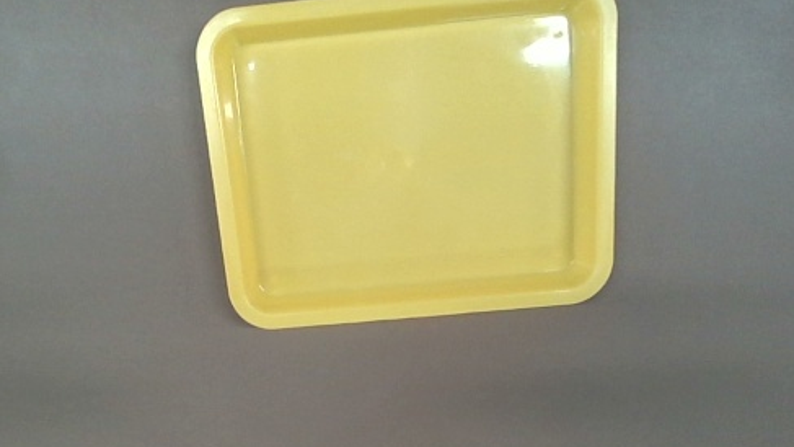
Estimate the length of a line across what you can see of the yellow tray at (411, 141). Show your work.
Real size ~ 33.3 cm
Opposite edges: (212, 173), (614, 133)
Apparent size = sqrt((614 - 212)**2 + (173 - 133)**2) = 404 px
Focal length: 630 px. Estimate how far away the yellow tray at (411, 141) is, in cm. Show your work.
Depth = focal length * real size / apparent size = 630 * 33.3 / 404 = 51.9 cm
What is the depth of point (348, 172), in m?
0.551
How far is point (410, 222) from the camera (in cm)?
56.0
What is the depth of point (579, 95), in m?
0.524
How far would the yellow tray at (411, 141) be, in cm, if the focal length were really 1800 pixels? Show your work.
Depth = focal length * real size / apparent size = 1800 * 33.3 / 404 = 148.4 cm
